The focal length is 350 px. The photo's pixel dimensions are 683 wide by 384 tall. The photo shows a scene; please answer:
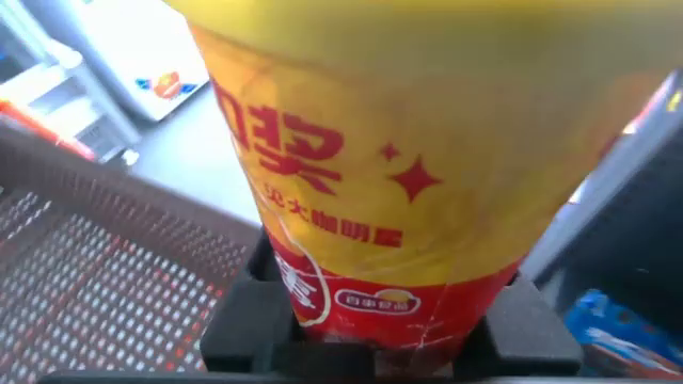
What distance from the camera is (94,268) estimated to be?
33.8 cm

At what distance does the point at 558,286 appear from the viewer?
0.59 m

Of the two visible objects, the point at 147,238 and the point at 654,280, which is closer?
the point at 147,238

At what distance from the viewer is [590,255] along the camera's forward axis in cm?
55.7

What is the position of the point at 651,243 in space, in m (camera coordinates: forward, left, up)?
(0.465, -0.412, -0.064)

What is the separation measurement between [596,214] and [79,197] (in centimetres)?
67.0

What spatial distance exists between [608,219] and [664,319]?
140 millimetres

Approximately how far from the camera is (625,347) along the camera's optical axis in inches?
16.98

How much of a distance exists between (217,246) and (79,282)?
0.16 m

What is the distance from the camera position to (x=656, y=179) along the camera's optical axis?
43.1 cm

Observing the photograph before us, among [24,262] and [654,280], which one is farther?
[654,280]

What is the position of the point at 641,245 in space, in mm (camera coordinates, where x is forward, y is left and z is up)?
(476, -409, -68)

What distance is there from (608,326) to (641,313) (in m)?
0.05

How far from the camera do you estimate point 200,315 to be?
0.30 metres

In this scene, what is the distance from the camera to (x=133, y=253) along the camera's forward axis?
0.34 m

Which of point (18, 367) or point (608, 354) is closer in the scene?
point (18, 367)

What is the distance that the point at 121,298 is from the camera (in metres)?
0.32
